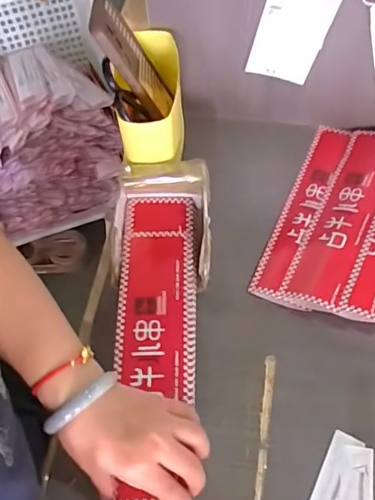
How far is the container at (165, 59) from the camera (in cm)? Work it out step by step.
Opposite edges: (144, 30), (154, 165)
Physical span: about 15.8 cm
Span in pixels = sqrt((154 - 144)^2 + (165 - 30)^2) = 135 px
Focal length: about 450 px
Depth = focal length * physical span / span in pixels = 450 * 15.8 / 135 = 52.7 cm
